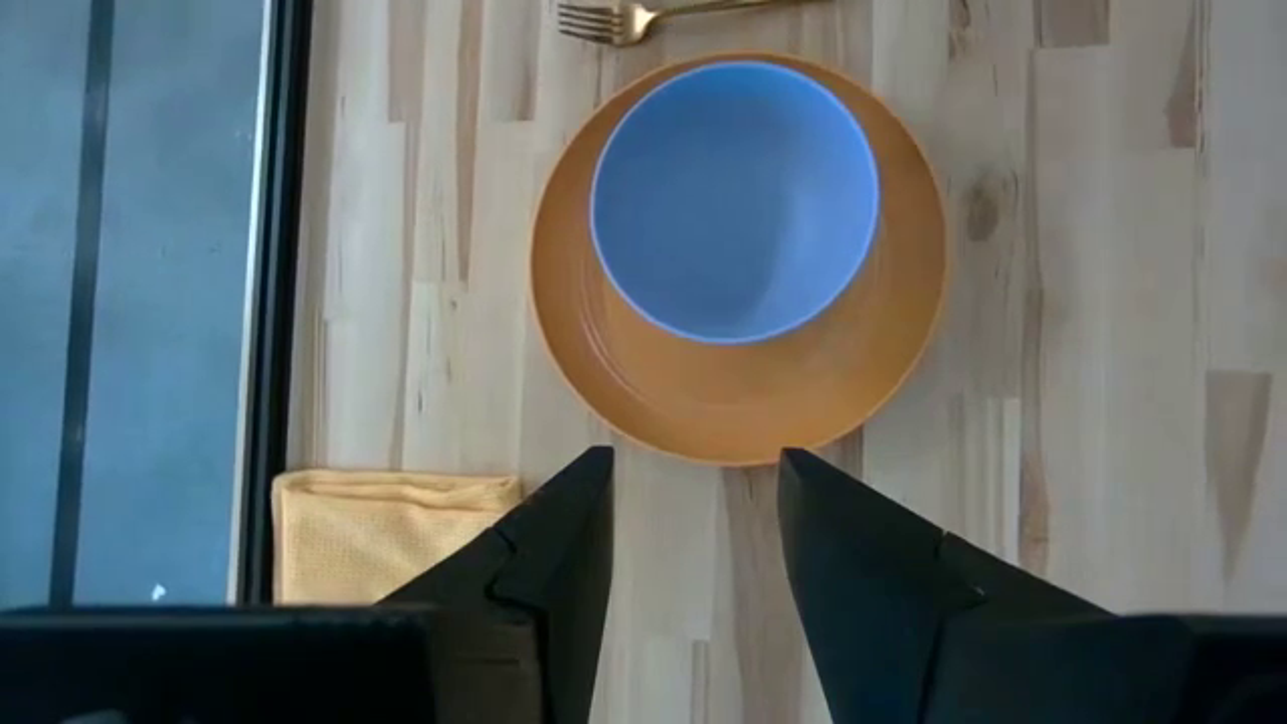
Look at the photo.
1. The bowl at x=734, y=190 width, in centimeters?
14.9
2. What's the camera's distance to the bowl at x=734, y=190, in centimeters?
38.6
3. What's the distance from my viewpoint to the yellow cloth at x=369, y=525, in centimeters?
44.0
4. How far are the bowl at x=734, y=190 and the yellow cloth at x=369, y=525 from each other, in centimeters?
32.6
